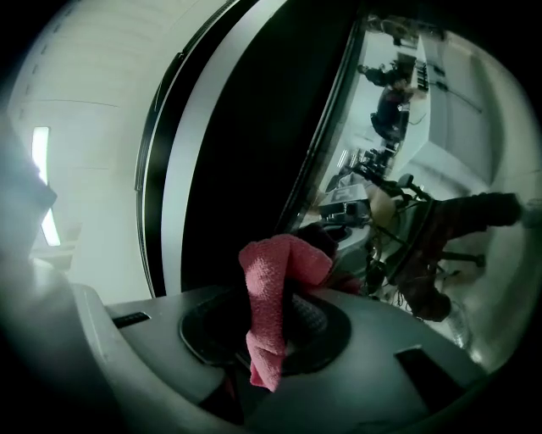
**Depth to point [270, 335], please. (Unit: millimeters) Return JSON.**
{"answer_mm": 64}

